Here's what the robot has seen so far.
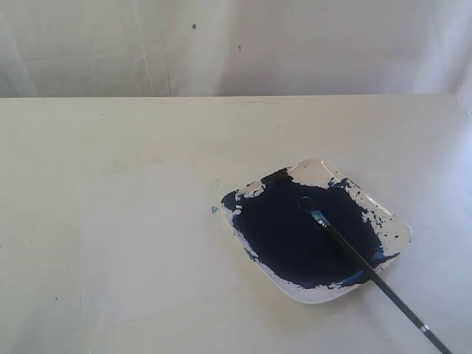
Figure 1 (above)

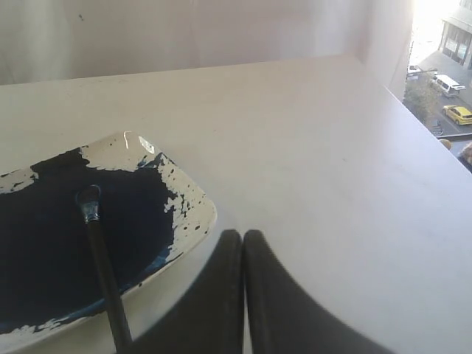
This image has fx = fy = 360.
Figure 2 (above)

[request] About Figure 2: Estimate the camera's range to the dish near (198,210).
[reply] 35.0 cm
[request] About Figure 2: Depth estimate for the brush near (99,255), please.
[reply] 33.0 cm
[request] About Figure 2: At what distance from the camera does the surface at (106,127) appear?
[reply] 54.0 cm
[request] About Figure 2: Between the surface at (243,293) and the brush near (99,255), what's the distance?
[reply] 26.3 cm
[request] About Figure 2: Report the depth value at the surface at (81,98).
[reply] 63.1 cm
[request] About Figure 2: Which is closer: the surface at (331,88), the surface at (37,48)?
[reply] the surface at (331,88)
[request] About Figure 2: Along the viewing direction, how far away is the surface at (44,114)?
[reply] 58.7 cm
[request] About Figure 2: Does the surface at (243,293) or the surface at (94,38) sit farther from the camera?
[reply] the surface at (94,38)
